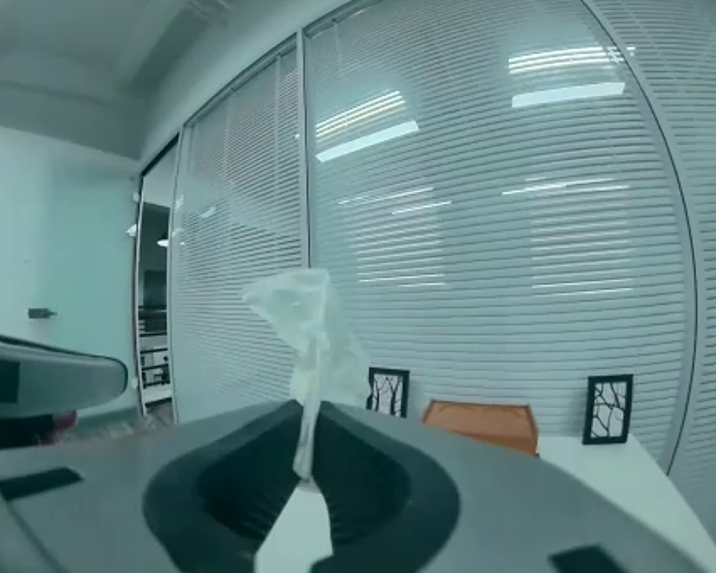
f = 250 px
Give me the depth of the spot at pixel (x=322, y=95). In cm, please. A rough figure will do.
Approx. 83 cm

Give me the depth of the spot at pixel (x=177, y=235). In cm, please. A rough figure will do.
Approx. 129 cm

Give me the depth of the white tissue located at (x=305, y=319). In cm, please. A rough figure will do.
Approx. 11 cm

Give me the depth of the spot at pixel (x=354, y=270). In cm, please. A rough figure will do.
Approx. 76 cm

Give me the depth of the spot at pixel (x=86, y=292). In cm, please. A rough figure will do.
Approx. 136 cm

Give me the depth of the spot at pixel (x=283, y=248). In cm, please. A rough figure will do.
Approx. 89 cm

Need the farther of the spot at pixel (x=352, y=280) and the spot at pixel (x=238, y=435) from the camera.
The spot at pixel (x=352, y=280)

